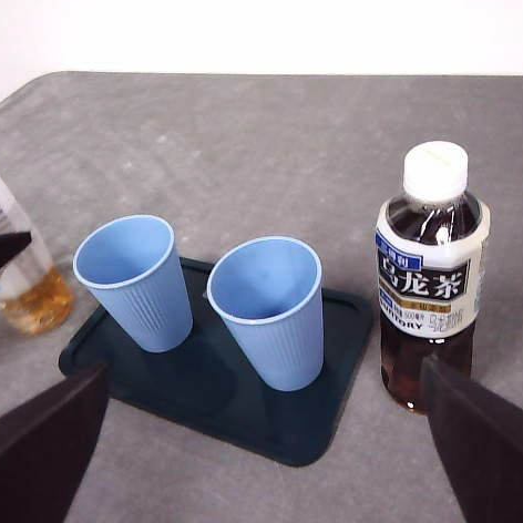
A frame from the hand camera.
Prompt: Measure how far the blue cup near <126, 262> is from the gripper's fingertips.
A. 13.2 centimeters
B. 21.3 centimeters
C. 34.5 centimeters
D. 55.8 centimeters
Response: C

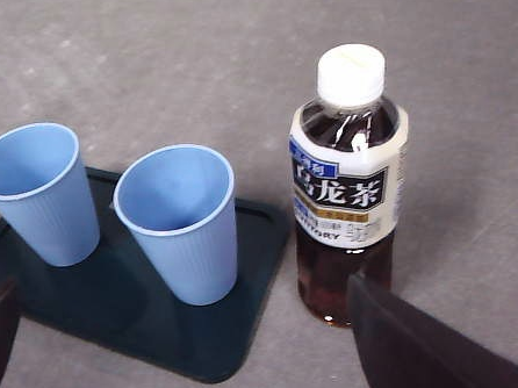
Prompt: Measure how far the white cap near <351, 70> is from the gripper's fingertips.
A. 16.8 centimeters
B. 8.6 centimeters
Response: A

